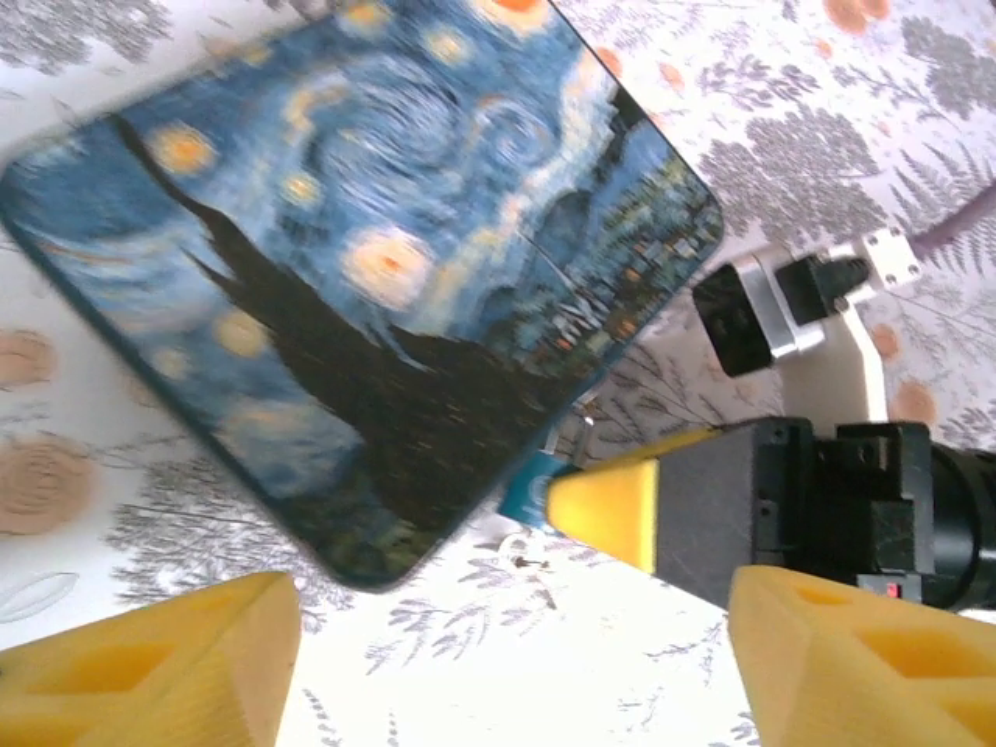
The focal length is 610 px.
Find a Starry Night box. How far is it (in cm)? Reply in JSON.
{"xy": [368, 245], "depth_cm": 15.3}
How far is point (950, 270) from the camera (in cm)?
38.6
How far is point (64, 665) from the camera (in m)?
0.066
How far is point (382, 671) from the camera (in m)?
0.199
